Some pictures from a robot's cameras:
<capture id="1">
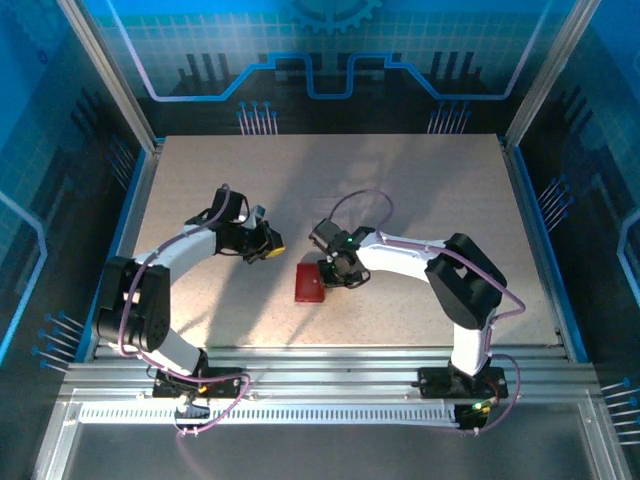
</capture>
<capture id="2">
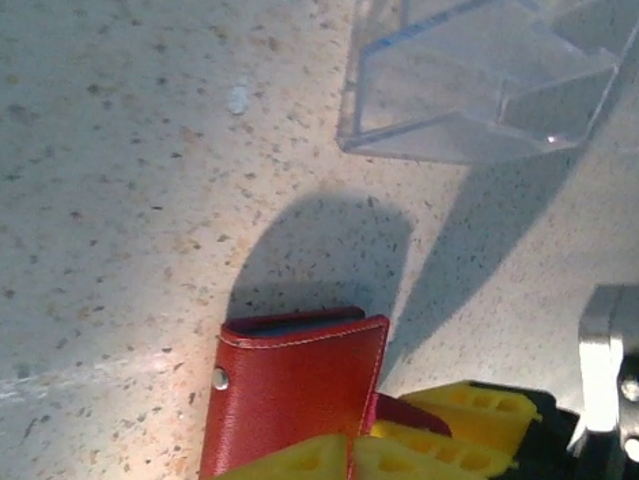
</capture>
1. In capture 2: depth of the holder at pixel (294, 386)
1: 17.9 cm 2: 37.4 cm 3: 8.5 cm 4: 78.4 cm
1
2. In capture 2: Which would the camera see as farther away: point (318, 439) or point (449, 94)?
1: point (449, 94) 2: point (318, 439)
1
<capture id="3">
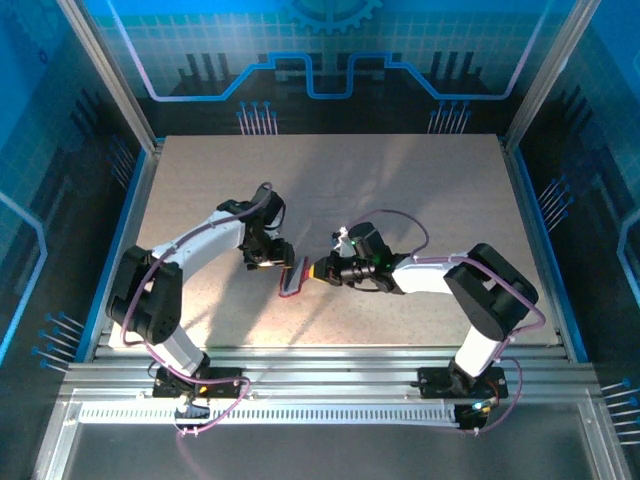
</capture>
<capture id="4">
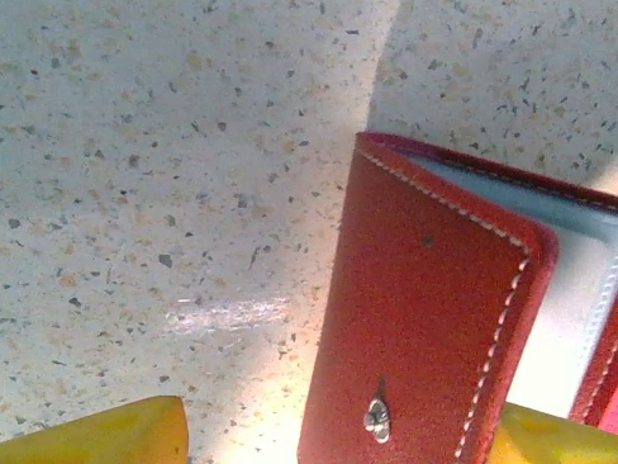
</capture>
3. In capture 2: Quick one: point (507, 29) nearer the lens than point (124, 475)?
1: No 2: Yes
1
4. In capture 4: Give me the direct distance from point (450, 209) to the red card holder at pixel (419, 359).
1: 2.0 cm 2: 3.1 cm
2
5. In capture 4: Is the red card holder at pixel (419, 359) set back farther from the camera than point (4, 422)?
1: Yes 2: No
2
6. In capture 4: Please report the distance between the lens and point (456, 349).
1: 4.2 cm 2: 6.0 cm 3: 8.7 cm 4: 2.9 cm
3
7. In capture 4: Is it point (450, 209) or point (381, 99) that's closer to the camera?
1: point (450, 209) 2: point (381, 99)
1
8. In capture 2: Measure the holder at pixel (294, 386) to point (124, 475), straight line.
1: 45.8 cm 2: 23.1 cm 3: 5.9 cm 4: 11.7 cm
3
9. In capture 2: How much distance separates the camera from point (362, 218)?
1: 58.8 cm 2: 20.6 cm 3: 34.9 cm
2
